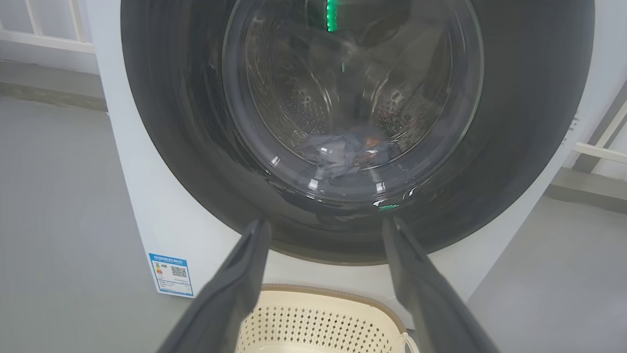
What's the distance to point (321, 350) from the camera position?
Approximately 0.525 m.

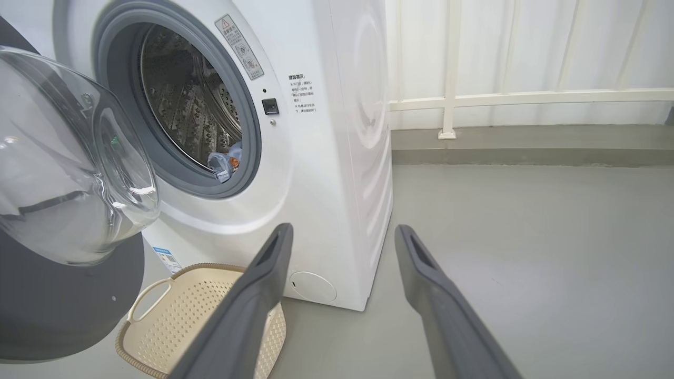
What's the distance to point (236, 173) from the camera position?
Approximately 0.446 m.

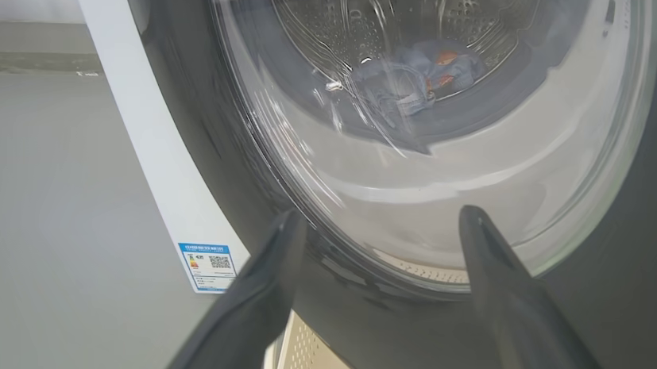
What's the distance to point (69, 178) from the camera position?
Approximately 0.844 m.

